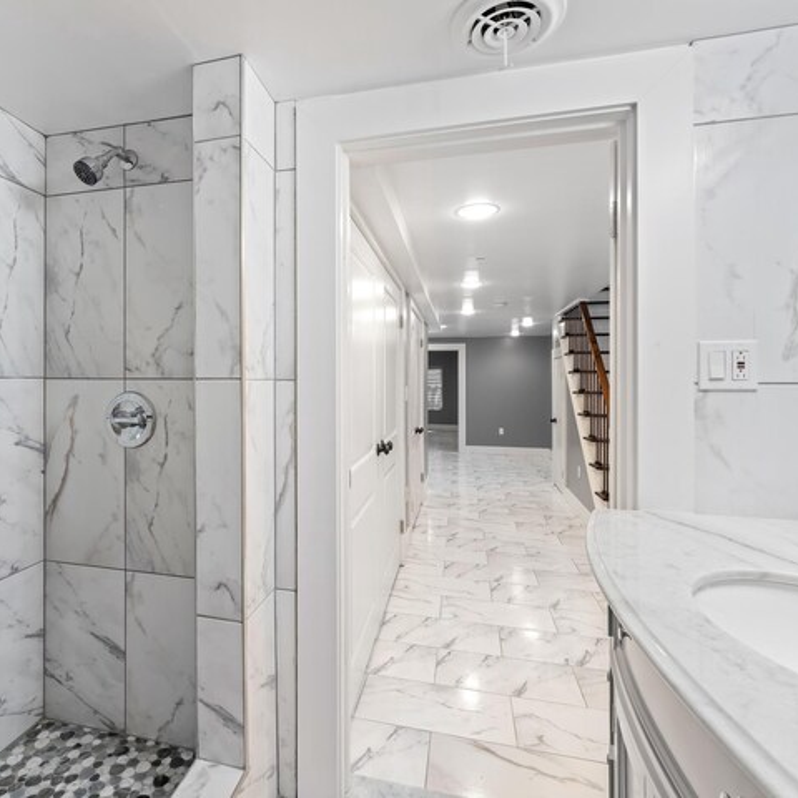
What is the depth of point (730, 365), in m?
1.16
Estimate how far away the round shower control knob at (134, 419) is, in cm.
156.4
